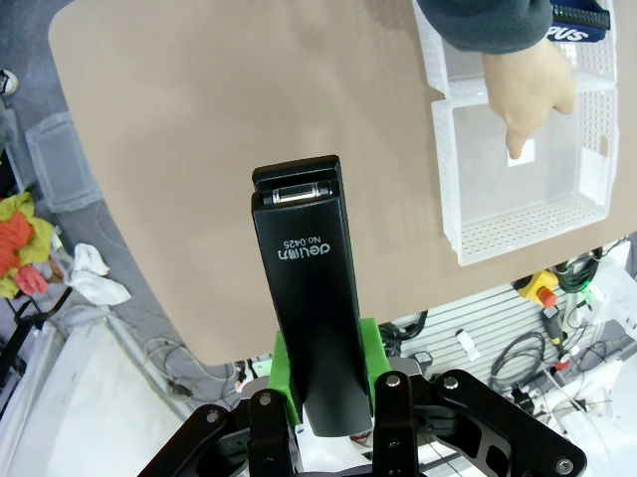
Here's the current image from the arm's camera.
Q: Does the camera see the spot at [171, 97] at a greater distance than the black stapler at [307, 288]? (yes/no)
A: Yes
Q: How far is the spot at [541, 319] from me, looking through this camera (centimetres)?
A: 81.6
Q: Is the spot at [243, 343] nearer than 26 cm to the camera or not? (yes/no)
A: No
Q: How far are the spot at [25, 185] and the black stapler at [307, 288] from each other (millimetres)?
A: 1707
